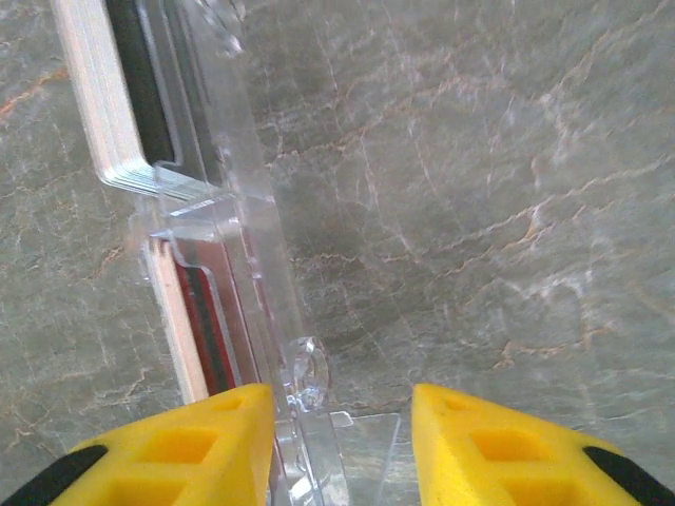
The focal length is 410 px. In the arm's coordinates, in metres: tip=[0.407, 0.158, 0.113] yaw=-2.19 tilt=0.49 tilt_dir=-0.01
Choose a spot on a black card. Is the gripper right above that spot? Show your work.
Black card: pixel (139, 84)
Where the gripper would land: (404, 317)
Offset right in the picture: about -0.056 m
Offset up in the picture: about 0.077 m
Picture right, in the arm's axes = (cos(yaw), sin(yaw)) = (cos(-2.19), sin(-2.19)) = (-0.580, -0.814)
Picture up, in the arm's axes = (-sin(yaw), cos(yaw)) = (0.814, -0.580)
Move = offset right * picture right + offset up * picture up = -0.056 * (-0.580, -0.814) + 0.077 * (0.814, -0.580) = (0.095, 0.001) m
Target = tip + move = (0.407, 0.158) + (0.095, 0.001) = (0.502, 0.159) m
Distance to move = sqrt(0.095^2 + 0.001^2) = 0.095 m
Lined up (within 0.02 m)? 0.095 >= 0.02, so no
